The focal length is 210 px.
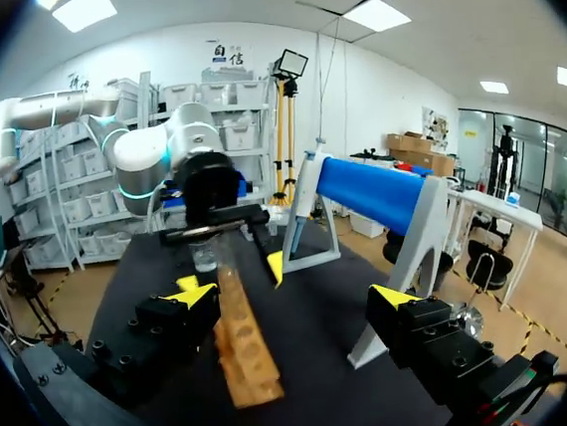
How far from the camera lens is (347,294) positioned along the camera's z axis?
40.0cm

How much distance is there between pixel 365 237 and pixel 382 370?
2.157 m

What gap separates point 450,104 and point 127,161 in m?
5.967

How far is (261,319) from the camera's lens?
1.141 ft

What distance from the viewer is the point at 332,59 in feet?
7.501

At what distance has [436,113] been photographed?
3.274 meters

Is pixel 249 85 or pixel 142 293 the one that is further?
pixel 249 85

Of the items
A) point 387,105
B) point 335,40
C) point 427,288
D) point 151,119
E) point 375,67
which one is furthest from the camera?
point 387,105

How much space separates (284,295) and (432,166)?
3.036 metres

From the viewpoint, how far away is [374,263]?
5.759ft

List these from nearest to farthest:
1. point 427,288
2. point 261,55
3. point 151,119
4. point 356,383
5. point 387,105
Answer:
point 356,383 < point 427,288 < point 151,119 < point 261,55 < point 387,105

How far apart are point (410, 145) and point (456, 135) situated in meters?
2.859

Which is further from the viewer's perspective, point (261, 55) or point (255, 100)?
point (261, 55)

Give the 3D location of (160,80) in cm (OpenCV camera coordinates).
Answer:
(-139.2, -146.8, 169.3)

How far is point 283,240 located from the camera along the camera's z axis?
64.5 centimetres

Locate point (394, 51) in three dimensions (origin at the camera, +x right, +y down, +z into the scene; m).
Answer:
(1.705, -2.573, 2.226)

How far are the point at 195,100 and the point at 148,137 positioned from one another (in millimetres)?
1735

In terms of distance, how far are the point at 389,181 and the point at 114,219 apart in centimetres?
219.7

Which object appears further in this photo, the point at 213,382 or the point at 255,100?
the point at 255,100

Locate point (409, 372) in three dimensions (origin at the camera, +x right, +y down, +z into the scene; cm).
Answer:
(18.2, 23.8, 19.9)

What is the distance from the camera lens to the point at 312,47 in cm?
214.0

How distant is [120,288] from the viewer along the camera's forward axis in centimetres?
39.1

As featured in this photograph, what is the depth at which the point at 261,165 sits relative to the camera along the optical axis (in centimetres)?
235.9
